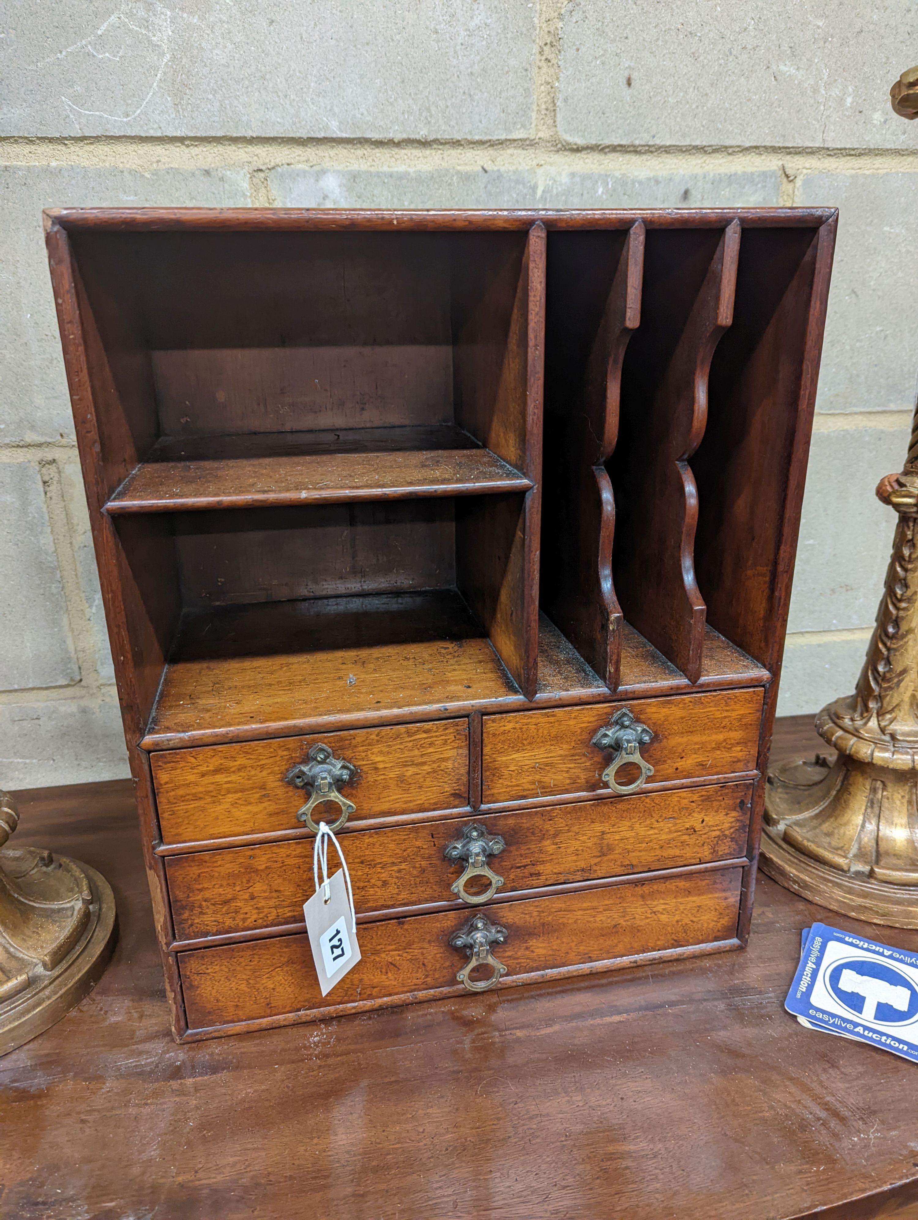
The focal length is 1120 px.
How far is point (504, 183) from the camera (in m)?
0.698
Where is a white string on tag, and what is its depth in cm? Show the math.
Location: (323, 861)
Edge pixels: (318, 824), (355, 935)
Size in the image = √((355 - 318)² + (935 - 824)²) = 117 px
Real size ≈ 5.8 cm
Distance = focal length · real size / size in the image = 1120 · 5.8 / 117 = 55.5 cm
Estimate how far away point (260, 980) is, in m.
0.584
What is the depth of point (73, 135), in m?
0.649
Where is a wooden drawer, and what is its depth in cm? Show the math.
Location: (429, 875)
Edge pixels: (171, 899), (746, 816)
Size in the image = √((746 - 171)² + (899 - 816)²) = 581 px
Real size ≈ 30.4 cm
Distance = focal length · real size / size in the image = 1120 · 30.4 / 581 = 58.6 cm
